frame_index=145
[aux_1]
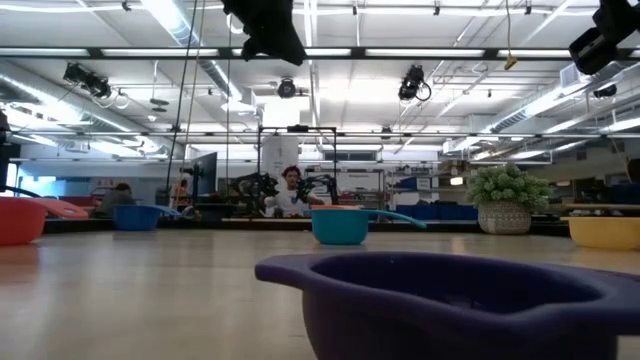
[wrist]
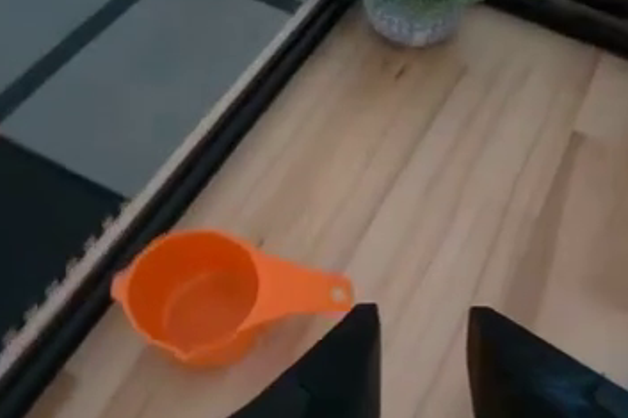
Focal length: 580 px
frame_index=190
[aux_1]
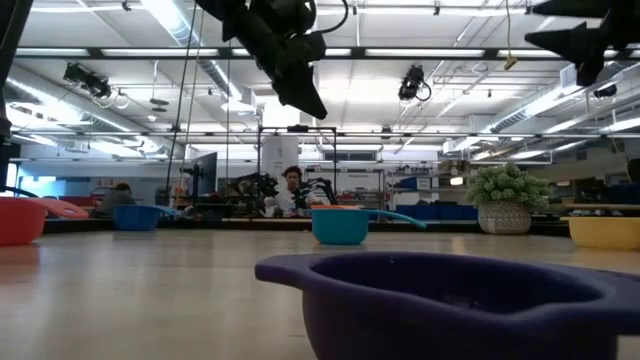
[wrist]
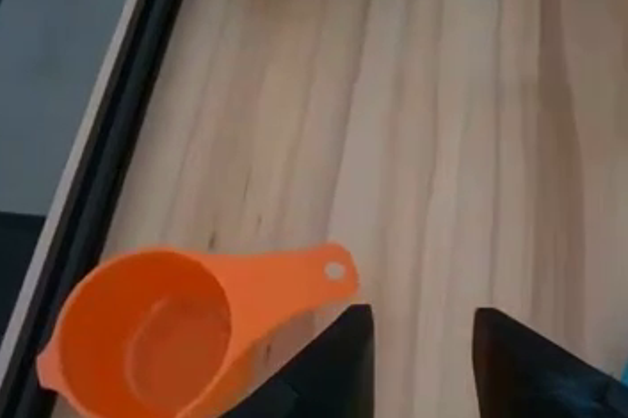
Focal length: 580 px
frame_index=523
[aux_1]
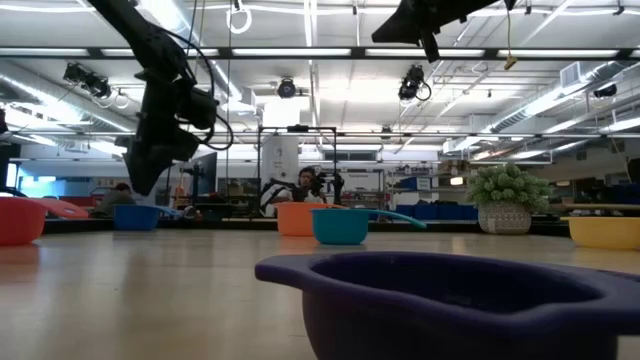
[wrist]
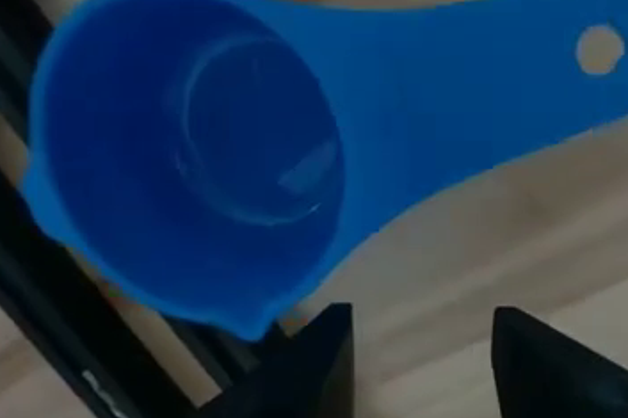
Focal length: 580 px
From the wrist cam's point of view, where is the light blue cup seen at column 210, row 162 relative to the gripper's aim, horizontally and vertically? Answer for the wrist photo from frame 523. left by 6.3 cm, up by 1.7 cm
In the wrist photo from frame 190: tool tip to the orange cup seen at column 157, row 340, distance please 24.1 cm
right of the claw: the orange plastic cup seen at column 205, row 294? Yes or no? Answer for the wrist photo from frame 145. no
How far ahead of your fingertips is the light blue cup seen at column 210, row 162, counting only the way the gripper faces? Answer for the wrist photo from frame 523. 7.6 cm
